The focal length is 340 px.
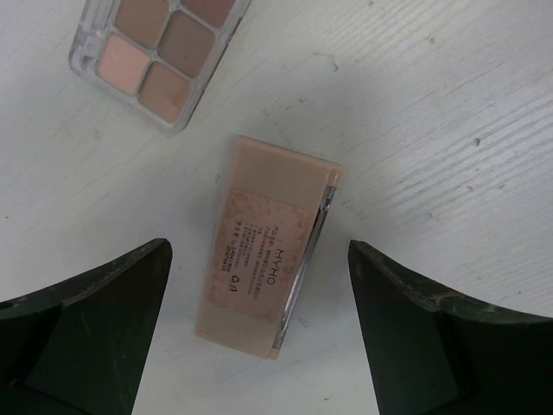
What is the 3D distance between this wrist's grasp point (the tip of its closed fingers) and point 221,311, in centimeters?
4.1

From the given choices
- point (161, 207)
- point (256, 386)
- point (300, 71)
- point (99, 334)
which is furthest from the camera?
point (256, 386)

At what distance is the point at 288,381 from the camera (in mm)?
187

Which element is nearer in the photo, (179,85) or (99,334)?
(99,334)

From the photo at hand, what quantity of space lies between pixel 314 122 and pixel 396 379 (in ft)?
0.317

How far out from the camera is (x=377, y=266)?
4.39 inches

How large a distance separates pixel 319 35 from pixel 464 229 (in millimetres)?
100

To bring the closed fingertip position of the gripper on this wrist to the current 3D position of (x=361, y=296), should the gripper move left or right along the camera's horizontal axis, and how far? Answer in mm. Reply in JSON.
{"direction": "right", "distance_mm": 41}

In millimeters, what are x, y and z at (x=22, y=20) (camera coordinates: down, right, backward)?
(-82, -107, -145)

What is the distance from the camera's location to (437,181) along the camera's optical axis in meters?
0.139

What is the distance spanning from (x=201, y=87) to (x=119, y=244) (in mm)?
92

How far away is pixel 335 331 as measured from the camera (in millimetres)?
171

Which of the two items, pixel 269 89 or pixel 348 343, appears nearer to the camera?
pixel 269 89

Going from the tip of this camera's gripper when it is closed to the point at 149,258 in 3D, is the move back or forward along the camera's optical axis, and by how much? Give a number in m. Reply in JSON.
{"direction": "back", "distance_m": 0.023}

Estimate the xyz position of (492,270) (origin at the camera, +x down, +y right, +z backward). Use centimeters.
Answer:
(2.6, 9.7, -14.7)

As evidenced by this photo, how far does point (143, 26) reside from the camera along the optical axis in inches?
5.29

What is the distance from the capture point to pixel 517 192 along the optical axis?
135 mm

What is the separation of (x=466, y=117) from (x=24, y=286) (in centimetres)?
24.3

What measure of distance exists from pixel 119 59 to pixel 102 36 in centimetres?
1.1

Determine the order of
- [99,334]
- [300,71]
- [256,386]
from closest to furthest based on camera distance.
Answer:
[99,334] < [300,71] < [256,386]

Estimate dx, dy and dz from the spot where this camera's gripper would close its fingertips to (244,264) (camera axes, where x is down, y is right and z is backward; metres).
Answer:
(0.008, -0.006, -0.006)

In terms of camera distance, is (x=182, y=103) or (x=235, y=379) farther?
(x=235, y=379)

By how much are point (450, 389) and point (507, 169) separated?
10.1cm

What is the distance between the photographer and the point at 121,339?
105 millimetres

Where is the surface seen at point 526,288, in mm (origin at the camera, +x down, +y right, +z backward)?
(34, 112, -147)

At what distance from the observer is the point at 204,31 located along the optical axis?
13.1 cm

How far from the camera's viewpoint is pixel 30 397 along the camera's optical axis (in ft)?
0.230
